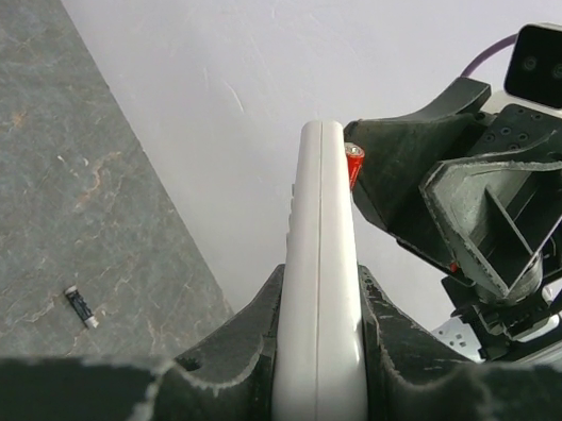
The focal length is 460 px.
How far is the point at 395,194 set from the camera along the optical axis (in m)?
0.22

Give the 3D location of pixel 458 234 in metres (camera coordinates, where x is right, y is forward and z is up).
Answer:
(0.068, 0.169, -0.009)

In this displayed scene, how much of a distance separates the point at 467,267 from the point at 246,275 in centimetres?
66.2

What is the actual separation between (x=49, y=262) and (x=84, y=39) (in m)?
0.54

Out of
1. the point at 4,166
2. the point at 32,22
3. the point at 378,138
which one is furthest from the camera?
the point at 32,22

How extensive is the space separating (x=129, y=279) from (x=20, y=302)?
0.16m

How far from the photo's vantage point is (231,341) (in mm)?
87

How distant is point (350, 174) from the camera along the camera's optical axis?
184 millimetres

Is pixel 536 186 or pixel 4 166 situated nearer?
pixel 536 186

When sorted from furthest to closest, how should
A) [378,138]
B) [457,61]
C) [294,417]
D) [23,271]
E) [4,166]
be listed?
[457,61] → [4,166] → [23,271] → [378,138] → [294,417]

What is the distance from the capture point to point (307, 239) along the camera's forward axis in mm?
111

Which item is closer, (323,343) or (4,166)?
(323,343)

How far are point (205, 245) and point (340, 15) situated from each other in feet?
1.50

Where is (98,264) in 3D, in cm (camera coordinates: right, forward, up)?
(-19.0, 50.1, -5.7)

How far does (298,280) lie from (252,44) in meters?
0.76

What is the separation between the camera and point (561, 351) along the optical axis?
75.8 cm

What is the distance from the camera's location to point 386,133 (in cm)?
19.8

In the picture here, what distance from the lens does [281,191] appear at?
807mm

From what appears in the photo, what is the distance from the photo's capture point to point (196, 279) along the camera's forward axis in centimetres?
70.6

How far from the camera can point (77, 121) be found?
2.001 feet

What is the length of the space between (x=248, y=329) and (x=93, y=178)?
53.4 centimetres

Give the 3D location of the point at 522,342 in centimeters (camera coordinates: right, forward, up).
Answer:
(29.4, 52.6, -16.2)

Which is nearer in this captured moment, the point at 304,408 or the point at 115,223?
the point at 304,408
